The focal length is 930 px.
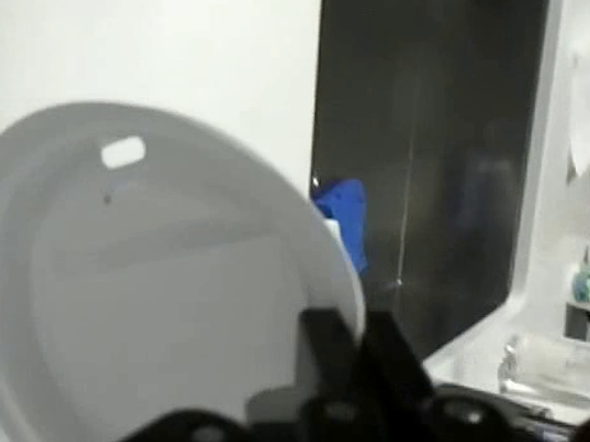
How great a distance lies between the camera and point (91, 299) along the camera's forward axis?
0.201 meters

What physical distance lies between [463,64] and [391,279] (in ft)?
0.676

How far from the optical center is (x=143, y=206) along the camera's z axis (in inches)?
7.70

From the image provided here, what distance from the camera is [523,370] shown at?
3.802 feet

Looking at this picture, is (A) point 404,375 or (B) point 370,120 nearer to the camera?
(A) point 404,375

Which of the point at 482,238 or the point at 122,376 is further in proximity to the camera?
the point at 482,238

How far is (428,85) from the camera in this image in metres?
0.813

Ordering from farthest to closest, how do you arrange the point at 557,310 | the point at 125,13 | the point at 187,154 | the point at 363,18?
the point at 557,310 → the point at 363,18 → the point at 125,13 → the point at 187,154

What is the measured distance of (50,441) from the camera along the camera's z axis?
0.700 ft

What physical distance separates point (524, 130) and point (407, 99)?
31.5 cm

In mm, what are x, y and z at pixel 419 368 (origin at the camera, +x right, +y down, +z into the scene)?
(19, 23, 145)

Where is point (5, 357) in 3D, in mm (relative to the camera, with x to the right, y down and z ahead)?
(-66, 31, 205)

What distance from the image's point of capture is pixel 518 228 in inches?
43.27

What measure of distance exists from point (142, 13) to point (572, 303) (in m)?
1.022

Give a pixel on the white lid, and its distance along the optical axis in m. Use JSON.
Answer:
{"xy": [144, 285], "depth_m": 0.197}

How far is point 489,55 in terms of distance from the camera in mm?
921

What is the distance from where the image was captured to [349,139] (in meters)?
0.706

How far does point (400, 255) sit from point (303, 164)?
21.8cm
